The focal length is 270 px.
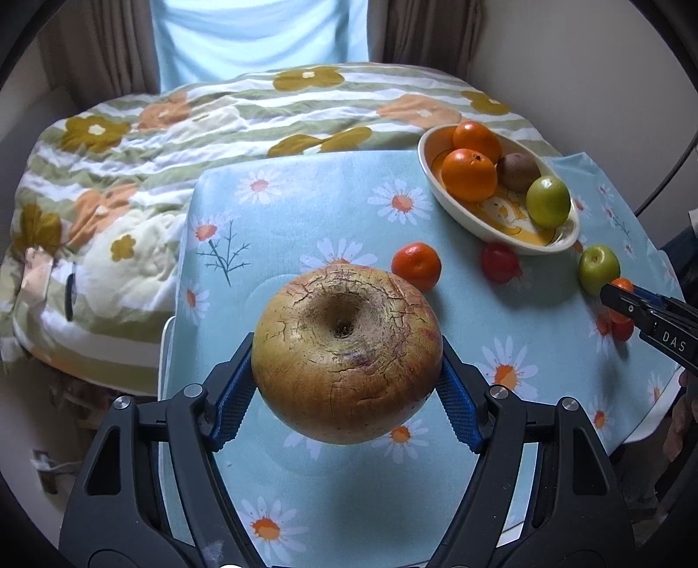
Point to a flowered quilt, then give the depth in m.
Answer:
[131,174], 0.569 m

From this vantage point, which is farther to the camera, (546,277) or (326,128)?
(326,128)

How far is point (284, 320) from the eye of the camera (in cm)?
8.2

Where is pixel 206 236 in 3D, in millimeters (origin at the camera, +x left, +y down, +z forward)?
(129, -28, 223)

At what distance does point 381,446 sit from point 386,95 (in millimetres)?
944

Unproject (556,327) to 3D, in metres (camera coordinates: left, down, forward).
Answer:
(-0.189, 0.054, 0.184)

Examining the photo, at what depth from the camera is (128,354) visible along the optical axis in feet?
1.266

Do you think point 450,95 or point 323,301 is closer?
point 323,301

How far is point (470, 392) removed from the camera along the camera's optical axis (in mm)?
71

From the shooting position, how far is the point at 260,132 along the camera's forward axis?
2.115ft

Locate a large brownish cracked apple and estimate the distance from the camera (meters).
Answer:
(347, 354), 0.073 meters

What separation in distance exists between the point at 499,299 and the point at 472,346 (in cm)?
5.1

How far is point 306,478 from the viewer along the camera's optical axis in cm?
12.9

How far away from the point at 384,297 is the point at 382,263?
0.417 ft

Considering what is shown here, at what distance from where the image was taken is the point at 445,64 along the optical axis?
3.648 feet

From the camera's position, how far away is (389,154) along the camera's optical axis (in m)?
0.295

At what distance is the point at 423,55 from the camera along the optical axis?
3.494ft

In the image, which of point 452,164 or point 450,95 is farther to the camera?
point 450,95
